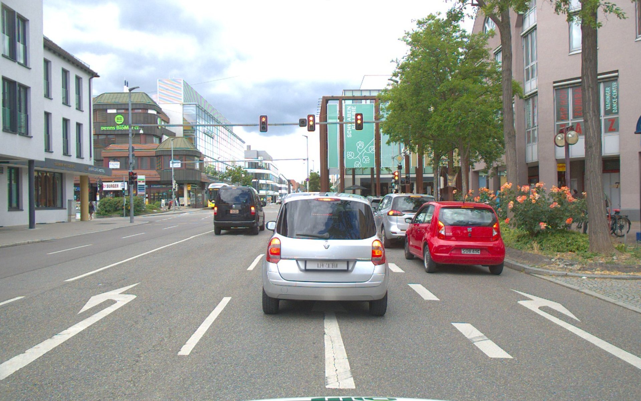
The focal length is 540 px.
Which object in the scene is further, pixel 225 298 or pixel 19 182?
pixel 19 182

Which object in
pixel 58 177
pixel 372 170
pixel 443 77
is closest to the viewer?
pixel 443 77

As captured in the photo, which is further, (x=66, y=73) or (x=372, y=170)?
(x=372, y=170)

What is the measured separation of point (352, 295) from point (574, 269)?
642 cm

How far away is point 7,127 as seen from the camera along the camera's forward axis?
81.2 ft

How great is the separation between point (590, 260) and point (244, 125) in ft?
86.9

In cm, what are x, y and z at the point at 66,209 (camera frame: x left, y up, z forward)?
(1724, -79, 3594)

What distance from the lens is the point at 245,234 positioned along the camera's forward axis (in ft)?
70.7

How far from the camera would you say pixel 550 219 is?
14606 mm

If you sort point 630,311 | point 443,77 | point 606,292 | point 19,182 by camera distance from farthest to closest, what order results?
point 19,182, point 443,77, point 606,292, point 630,311

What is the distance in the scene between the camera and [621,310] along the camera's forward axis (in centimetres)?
767

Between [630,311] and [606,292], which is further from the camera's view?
[606,292]

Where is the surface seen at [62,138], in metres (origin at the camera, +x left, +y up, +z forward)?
(17.29, 3.67, 35.46)

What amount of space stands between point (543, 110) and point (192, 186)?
174ft

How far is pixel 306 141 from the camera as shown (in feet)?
214

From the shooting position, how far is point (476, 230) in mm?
11070

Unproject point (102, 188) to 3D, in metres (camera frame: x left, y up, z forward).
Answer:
(27.77, 1.06, 67.06)

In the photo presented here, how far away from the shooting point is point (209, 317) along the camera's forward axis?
6.74 metres

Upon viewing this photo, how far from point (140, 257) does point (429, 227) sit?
280 inches

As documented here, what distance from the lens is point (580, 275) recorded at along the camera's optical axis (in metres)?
10.6

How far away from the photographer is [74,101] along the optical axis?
3729 cm

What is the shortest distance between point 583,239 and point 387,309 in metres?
9.39

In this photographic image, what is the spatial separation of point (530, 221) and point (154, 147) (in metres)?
65.8
